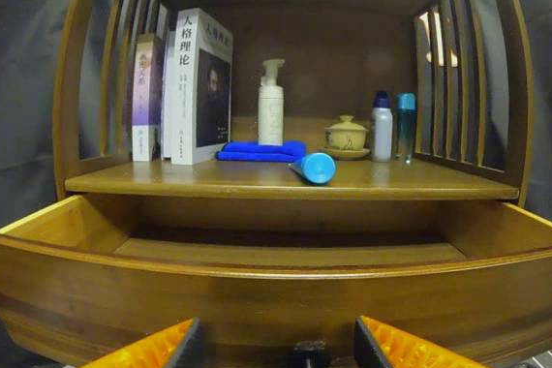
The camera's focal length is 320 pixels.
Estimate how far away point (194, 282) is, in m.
0.139
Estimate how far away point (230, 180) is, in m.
0.332
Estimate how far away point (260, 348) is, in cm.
14.7
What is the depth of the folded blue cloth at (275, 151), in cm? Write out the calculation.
Physical size: about 13.9 cm
Edges: (219, 151), (306, 151)
Size in pixels = 306 - 219 = 87 px
Depth = focal length * physical size / size in pixels = 320 * 13.9 / 87 = 51.1 cm
